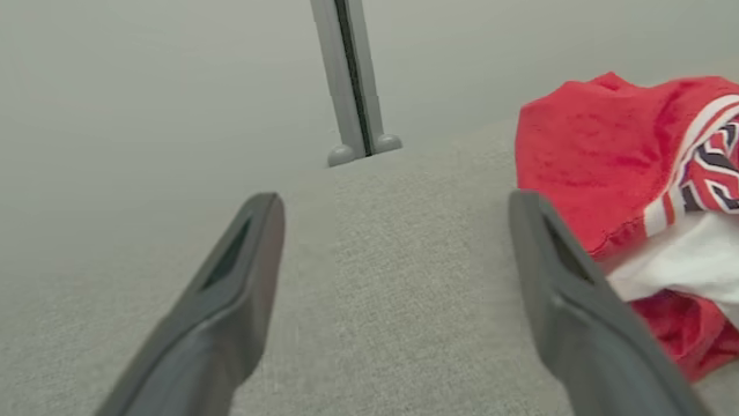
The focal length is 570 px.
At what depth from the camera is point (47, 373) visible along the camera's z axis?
304 millimetres

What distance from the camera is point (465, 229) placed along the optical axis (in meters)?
0.338

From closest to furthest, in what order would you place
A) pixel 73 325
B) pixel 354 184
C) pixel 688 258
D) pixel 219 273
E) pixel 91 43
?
pixel 219 273, pixel 688 258, pixel 73 325, pixel 354 184, pixel 91 43

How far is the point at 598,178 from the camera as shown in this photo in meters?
0.270

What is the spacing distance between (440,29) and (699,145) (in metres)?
0.571

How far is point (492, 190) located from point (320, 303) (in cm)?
14.2

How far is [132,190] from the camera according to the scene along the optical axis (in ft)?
2.497

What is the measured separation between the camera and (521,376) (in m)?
0.238

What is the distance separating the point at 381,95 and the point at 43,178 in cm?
44.5

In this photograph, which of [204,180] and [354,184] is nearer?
[354,184]

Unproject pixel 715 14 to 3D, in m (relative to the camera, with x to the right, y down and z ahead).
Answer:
(0.549, -0.307, 0.835)

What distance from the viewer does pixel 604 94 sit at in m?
0.285

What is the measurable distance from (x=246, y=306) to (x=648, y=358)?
0.055 metres

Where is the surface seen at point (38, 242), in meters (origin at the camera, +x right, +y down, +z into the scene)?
(-0.422, 0.043, 0.752)

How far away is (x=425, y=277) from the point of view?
0.303m

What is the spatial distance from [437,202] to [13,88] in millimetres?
562

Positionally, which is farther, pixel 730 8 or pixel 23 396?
pixel 730 8

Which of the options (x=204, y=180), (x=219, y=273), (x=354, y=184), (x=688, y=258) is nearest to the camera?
(x=219, y=273)

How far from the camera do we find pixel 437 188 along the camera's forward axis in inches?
15.30

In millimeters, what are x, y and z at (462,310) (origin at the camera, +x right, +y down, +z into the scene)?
(45, 49, 277)

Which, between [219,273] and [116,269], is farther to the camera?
[116,269]

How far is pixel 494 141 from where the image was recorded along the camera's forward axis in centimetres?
44.7

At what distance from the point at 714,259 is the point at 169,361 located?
8.42 inches
